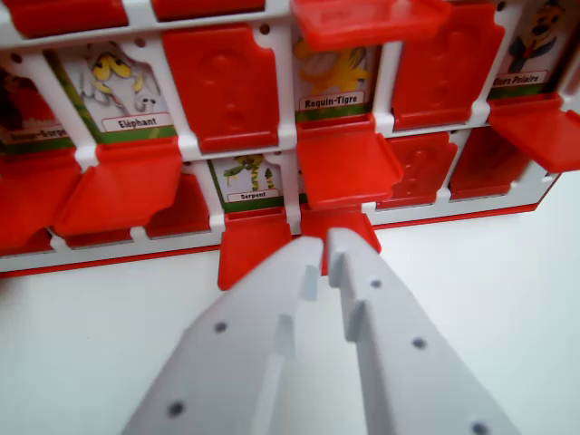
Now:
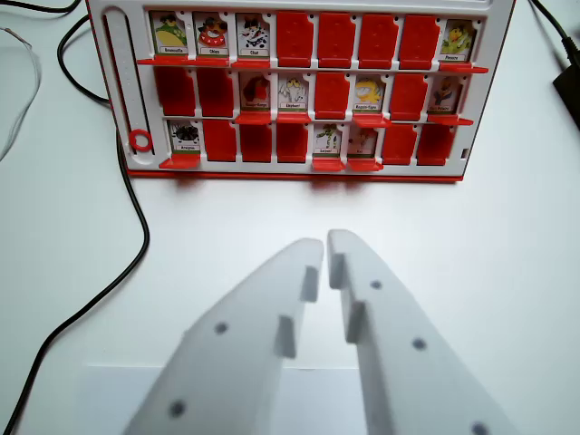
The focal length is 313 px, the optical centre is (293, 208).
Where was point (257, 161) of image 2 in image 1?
[104, 244]
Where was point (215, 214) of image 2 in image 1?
[56, 349]
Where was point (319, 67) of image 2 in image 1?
[162, 20]
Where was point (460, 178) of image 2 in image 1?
[533, 207]
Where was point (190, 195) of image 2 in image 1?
[3, 313]
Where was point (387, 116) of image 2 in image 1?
[386, 123]
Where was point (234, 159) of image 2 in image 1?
[50, 248]
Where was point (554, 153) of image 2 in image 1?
out of view
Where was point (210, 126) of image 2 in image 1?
out of view
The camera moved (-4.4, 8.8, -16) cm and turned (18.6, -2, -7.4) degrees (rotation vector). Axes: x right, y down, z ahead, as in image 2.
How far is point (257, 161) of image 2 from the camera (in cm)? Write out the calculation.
Match in image 1: (104, 244)
Lens distortion: small
With the camera's turn undone = (104, 244) rotated by (-18.6, 2, 7.4) degrees = (94, 326)
Disparity in y = 326 - 161 = 165 px
Pixels from centre = 326 - 208 = 118 px
Depth = (focal length * move down - pixels from centre * move ahead) / disparity = (313 * 8.8 - 118 * (-16)) / 165 = (2754.4 - (-1888)) / 165 = 4642.4 / 165 = 28.1 cm
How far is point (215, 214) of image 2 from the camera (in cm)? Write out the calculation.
Match in image 1: (56, 349)
Lens distortion: small
With the camera's turn undone = (56, 349) rotated by (-18.6, 2, 7.4) degrees = (-1, 449)
Disparity in y = 449 - 214 = 235 px
Pixels from centre = 449 - 208 = 241 px
Depth = (focal length * move down - pixels from centre * move ahead) / disparity = (313 * 8.8 - 241 * (-16)) / 235 = (2754.4 - (-3856)) / 235 = 6610.4 / 235 = 28.1 cm
